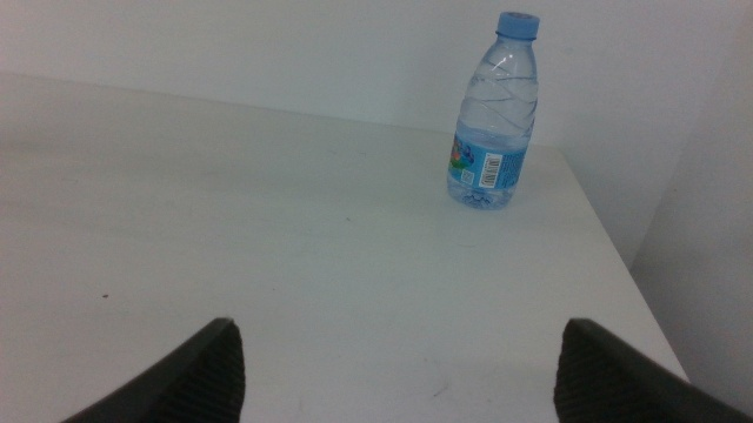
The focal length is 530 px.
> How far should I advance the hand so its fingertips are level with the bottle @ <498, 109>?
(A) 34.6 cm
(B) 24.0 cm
(A)
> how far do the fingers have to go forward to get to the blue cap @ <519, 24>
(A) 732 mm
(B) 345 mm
(B)
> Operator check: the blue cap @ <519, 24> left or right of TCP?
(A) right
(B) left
(A)
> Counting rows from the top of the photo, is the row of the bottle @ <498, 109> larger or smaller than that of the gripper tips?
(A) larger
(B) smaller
(B)
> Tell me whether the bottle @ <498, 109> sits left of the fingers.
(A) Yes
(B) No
(B)
